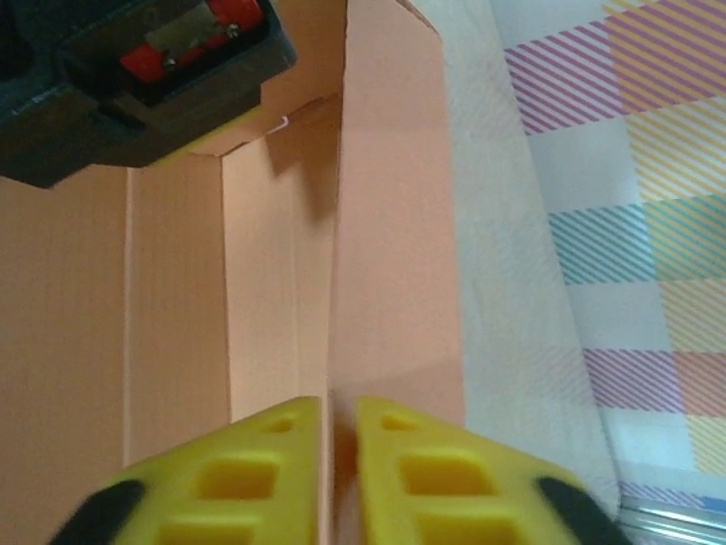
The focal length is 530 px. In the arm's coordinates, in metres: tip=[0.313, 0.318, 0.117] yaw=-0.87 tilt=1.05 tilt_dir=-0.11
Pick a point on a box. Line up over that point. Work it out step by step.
Box: at (100, 318)
Where the gripper would land: (335, 424)
Error right in the image ≈ 0.005 m (as if seen from straight overhead; perspective puts the point's pixel left of the landing spot)
Error up in the image ≈ 0.020 m
Image right, in the arm's axes = (cos(yaw), sin(yaw)) = (cos(-0.87), sin(-0.87)) = (0.645, -0.764)
Image up, in the arm's axes = (-sin(yaw), cos(yaw)) = (0.764, 0.645)
Move = error right × image right + error up × image up = 0.005 × (0.645, -0.764) + 0.020 × (0.764, 0.645) = (0.019, 0.009) m
New position = tip + move = (0.313, 0.318) + (0.019, 0.009) = (0.332, 0.327) m
Distance to move = √(0.019² + 0.009²) = 0.021 m
Lined up already (within 0.02 m)? 0.021 ≥ 0.02, so no
